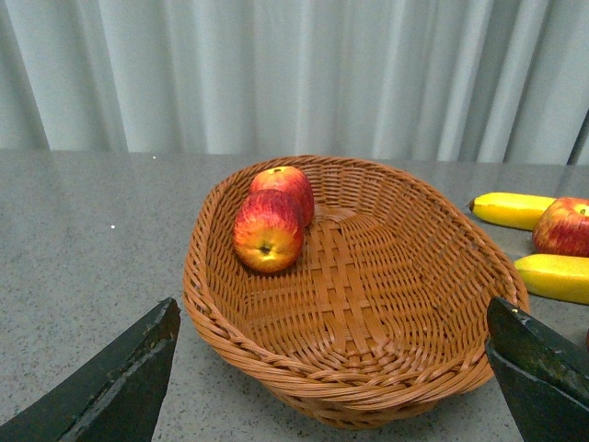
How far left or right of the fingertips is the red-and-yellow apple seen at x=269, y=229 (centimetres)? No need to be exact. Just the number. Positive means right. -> -3
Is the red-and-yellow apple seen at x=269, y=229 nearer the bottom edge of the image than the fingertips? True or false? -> False
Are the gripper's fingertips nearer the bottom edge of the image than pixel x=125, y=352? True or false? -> False
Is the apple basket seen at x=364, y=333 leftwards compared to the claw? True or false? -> False
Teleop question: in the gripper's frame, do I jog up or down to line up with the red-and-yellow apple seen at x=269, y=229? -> down
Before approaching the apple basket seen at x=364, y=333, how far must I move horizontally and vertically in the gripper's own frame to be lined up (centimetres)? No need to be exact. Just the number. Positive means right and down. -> 5, 14
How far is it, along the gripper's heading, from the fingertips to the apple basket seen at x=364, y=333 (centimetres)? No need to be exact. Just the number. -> 12
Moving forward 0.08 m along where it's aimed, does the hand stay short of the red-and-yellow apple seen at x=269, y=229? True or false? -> True
